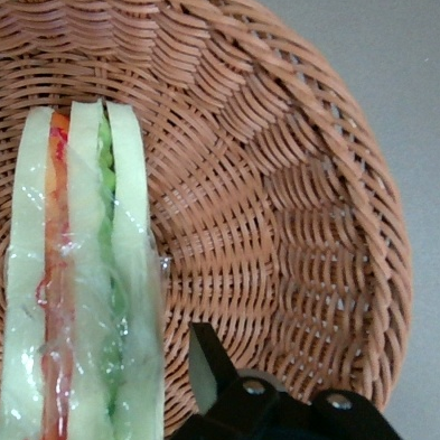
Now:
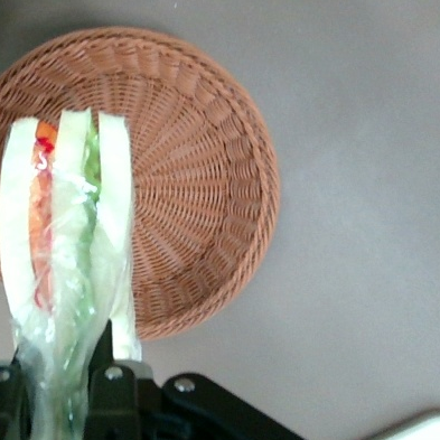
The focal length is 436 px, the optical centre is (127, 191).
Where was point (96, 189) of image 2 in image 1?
moved
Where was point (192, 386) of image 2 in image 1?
on the gripper
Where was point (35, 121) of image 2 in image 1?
moved
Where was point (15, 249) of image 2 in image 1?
moved
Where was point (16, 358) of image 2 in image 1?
on the gripper
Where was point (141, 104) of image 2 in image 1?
hidden
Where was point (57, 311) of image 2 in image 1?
moved
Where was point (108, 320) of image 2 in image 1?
moved
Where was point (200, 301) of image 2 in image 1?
out of view
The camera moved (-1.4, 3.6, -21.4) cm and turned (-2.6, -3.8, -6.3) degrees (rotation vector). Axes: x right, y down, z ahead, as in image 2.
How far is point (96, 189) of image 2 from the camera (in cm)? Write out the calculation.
Same point in image 1: it moved, so can't triangulate
Depth ≈ 13.8 cm
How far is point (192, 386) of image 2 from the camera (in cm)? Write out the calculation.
Same point in image 1: it moves with the camera, so can't triangulate
Depth ≈ 10.6 cm
